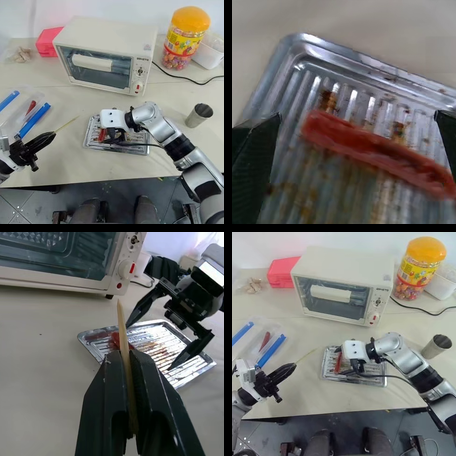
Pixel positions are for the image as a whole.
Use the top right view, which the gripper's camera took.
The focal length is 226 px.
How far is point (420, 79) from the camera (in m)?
0.159
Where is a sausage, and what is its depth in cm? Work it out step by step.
Position in the image: (380, 153)
Endpoints: (381, 169), (393, 142)
Span in pixels = √((393 − 381)² + (169 − 142)²) = 30 px
Real span ≈ 1.7 cm
Depth = focal length × real span ÷ span in pixels = 226 × 1.7 ÷ 30 = 12.8 cm
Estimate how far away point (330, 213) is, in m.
0.120
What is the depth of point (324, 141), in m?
0.130
